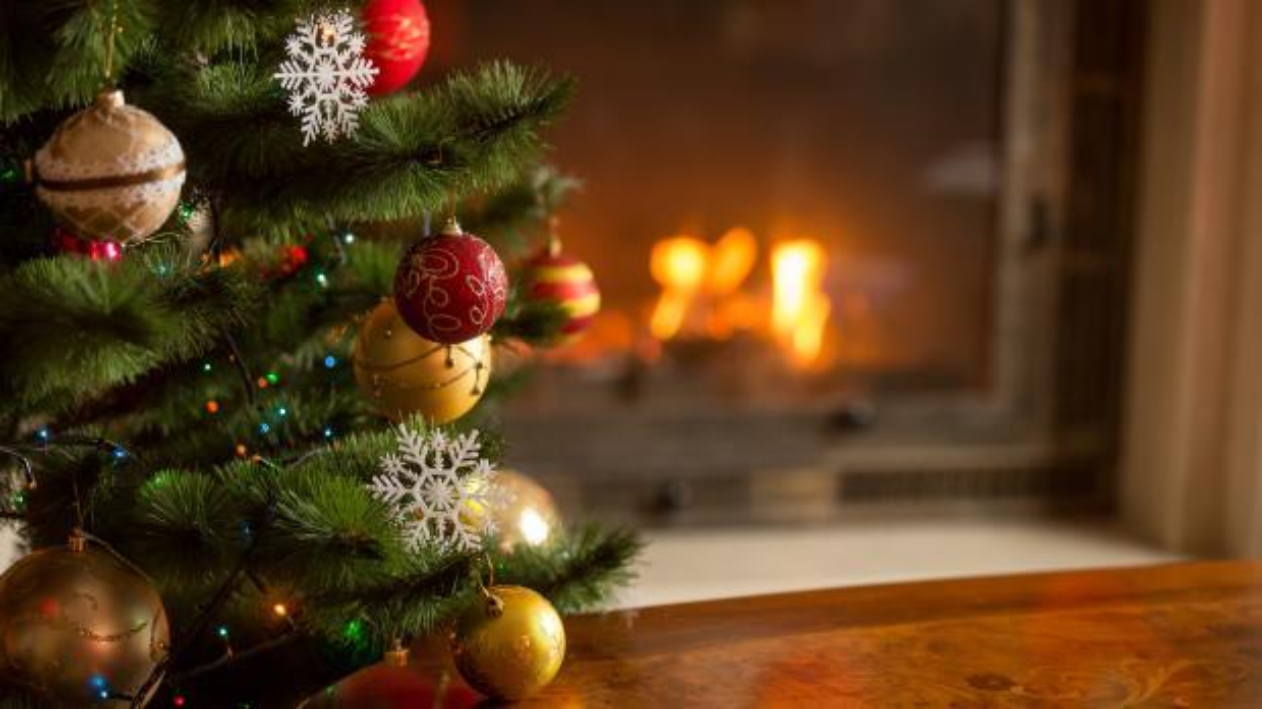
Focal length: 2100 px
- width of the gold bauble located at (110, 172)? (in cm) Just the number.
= 7.6
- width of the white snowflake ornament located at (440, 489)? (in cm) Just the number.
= 8.1
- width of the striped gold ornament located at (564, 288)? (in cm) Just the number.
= 6.1
